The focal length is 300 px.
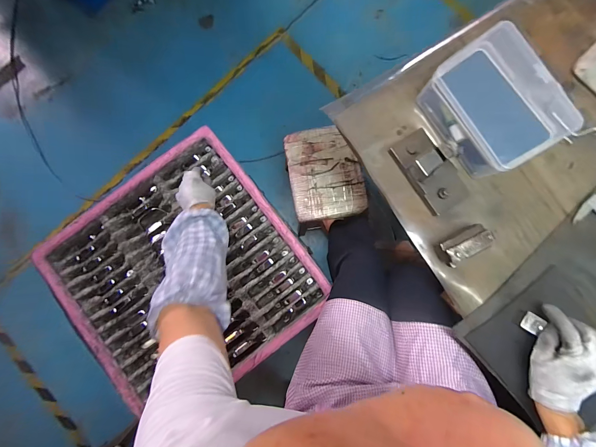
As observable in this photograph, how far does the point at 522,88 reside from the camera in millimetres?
422

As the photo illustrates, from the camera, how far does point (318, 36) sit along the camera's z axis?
1.405 metres

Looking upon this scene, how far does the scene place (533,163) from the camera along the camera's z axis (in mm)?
492

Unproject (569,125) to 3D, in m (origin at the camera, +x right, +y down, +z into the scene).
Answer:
(0.364, -0.132, 0.397)

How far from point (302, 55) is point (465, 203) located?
1.218 m

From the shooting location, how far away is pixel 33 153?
4.600ft

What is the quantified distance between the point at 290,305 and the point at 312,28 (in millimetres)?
1325

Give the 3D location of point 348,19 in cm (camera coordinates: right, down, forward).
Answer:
(24.0, -96.7, 140.1)

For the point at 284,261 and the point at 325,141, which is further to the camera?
the point at 325,141

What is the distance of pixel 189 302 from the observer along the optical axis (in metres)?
0.440

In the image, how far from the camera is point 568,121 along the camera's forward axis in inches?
15.63

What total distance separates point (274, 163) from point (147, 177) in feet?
2.082

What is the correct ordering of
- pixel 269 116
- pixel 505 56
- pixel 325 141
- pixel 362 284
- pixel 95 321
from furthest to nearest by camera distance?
pixel 269 116
pixel 325 141
pixel 95 321
pixel 362 284
pixel 505 56

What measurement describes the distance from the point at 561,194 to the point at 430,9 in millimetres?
1244

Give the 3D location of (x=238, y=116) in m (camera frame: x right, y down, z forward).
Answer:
(-0.260, -0.467, 1.291)

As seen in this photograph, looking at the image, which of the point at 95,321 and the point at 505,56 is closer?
the point at 505,56

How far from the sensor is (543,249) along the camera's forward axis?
1.555 feet

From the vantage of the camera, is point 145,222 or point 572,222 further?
point 145,222

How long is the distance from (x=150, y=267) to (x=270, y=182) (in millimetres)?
699

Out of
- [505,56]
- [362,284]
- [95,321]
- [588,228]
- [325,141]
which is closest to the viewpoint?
[505,56]

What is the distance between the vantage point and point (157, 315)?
1.372ft

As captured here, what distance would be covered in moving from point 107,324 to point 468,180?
843 millimetres

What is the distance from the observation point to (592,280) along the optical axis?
467mm
